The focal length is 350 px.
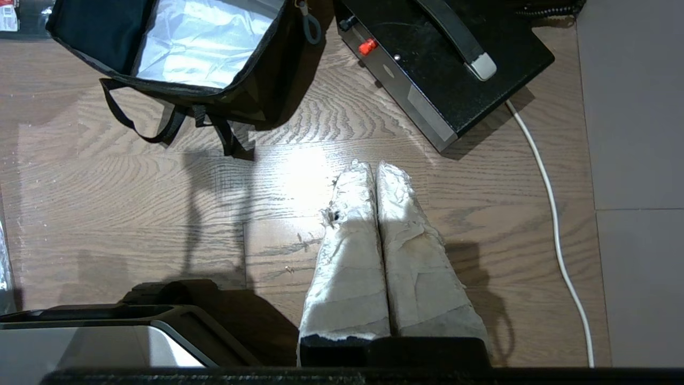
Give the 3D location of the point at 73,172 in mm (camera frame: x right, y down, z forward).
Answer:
(-510, -42, 645)

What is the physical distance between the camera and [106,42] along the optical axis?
0.570 meters

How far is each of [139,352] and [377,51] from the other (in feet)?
1.598

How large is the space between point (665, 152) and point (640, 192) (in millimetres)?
67

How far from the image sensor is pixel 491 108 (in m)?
0.459

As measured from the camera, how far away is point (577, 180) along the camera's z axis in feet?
1.930

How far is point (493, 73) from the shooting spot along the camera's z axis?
456mm

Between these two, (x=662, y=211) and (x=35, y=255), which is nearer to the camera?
(x=662, y=211)

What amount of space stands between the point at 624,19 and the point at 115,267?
92.7 cm

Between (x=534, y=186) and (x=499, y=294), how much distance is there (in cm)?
19.4

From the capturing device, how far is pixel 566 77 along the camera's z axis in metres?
0.600

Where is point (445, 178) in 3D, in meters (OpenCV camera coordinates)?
(0.178, -0.028, 0.603)

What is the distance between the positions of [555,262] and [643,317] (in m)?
0.132

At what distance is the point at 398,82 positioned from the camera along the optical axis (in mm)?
519

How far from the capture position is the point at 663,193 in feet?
1.513

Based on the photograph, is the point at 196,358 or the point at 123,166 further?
the point at 123,166

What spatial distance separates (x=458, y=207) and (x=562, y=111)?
0.818 feet

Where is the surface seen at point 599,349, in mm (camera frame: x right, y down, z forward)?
(431, 261, 574)

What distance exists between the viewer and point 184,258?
0.621 m

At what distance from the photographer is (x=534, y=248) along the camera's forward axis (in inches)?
23.05
